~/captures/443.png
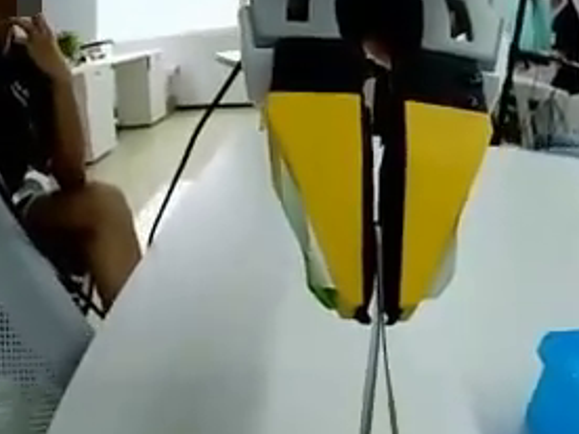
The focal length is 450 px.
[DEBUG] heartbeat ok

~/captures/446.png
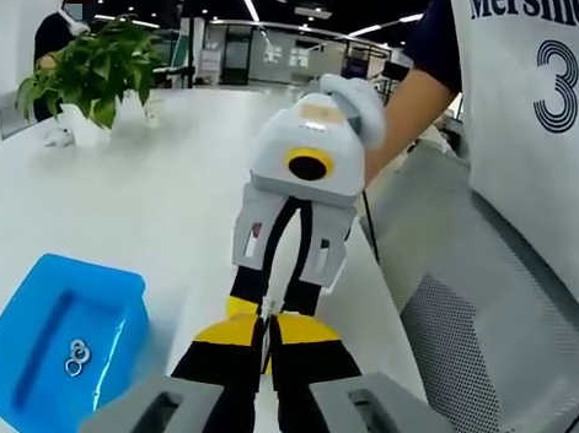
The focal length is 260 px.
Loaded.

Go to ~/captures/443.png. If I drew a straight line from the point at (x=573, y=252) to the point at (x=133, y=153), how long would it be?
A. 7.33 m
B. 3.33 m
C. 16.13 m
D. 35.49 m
B. 3.33 m
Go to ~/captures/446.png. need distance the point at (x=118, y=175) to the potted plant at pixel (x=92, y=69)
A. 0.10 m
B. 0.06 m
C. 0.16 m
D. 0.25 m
D. 0.25 m
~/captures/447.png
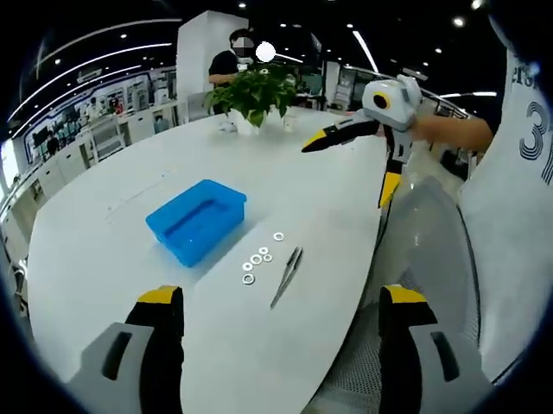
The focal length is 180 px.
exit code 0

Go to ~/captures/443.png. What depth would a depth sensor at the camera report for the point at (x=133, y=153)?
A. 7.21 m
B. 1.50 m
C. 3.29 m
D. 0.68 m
C. 3.29 m
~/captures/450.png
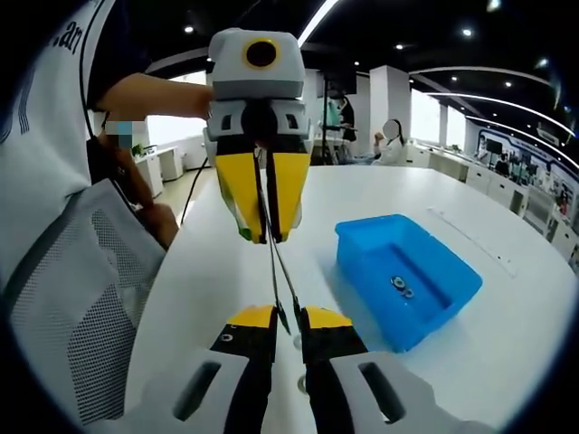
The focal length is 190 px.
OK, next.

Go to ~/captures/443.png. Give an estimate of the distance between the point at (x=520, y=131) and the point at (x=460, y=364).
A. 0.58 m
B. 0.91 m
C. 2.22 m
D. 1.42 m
C. 2.22 m
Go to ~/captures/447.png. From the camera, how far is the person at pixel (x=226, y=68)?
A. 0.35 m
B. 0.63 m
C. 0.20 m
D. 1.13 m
D. 1.13 m
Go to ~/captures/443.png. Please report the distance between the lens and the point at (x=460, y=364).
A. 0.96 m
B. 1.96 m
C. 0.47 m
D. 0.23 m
D. 0.23 m
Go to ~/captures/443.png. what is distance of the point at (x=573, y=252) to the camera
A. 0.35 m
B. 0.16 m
A. 0.35 m
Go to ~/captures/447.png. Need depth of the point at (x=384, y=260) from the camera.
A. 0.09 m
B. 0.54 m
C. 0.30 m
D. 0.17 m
C. 0.30 m
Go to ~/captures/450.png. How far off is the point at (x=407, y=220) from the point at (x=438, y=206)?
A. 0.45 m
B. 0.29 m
B. 0.29 m
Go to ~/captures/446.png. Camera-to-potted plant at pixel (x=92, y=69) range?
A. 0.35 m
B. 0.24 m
A. 0.35 m
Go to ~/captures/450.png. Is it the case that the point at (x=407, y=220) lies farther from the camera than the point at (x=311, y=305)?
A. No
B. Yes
B. Yes
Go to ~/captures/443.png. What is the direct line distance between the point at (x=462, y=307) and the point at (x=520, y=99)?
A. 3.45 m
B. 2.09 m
B. 2.09 m
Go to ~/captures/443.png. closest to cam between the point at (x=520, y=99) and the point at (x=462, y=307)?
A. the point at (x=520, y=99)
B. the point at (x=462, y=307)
B. the point at (x=462, y=307)
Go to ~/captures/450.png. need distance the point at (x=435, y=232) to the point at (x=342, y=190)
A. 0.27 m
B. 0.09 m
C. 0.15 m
A. 0.27 m
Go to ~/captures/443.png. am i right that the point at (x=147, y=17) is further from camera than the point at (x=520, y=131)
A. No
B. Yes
B. Yes
